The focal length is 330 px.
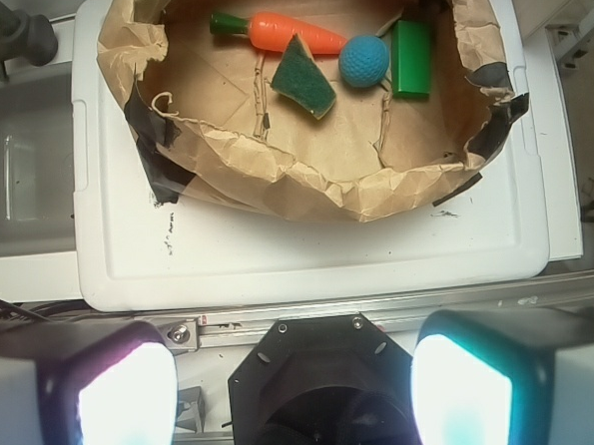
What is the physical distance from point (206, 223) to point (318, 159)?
0.369 ft

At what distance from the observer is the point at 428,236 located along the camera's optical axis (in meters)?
0.284

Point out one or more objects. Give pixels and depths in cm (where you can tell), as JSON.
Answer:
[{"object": "white board", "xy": [278, 250], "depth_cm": 28.2}, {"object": "metal rail", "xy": [377, 315]}]

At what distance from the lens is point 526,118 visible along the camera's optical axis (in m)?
0.290

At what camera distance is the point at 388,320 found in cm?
27.9

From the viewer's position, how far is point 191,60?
0.942 feet

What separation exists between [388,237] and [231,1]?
25.5cm

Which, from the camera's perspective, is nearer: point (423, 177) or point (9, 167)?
point (423, 177)

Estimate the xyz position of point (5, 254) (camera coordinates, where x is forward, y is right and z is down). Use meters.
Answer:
(0.281, -0.275, 0.031)

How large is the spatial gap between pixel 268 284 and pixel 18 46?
314 millimetres

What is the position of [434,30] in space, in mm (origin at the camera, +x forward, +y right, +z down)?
(276, 118, -164)

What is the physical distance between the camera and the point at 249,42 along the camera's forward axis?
0.289 meters

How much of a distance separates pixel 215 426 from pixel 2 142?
334 mm

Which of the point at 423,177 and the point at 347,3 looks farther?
the point at 347,3

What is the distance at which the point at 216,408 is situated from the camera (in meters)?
0.272

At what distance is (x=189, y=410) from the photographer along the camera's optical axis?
0.264 m

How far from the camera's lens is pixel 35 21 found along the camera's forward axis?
0.877 ft
